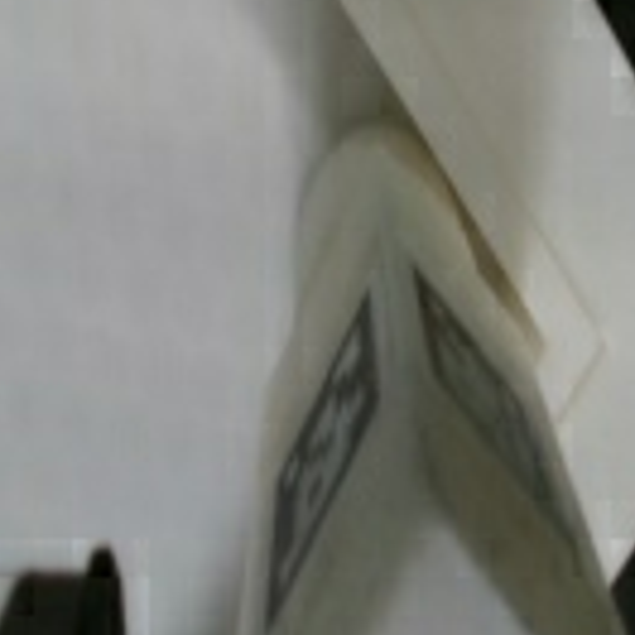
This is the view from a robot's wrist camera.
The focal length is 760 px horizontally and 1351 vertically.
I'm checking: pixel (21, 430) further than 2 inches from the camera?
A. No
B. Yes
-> B
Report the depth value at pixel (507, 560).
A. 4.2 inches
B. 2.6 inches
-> B
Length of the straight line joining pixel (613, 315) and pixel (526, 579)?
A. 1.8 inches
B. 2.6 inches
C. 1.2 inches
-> B
